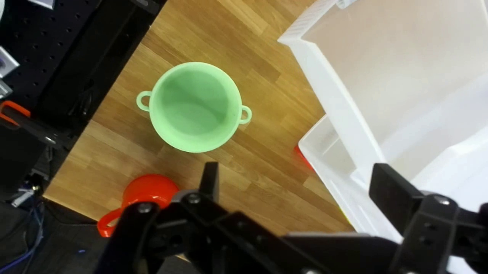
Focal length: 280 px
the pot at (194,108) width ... 16 cm
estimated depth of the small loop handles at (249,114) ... 51 cm
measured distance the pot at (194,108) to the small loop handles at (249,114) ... 10 cm
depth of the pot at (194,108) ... 52 cm
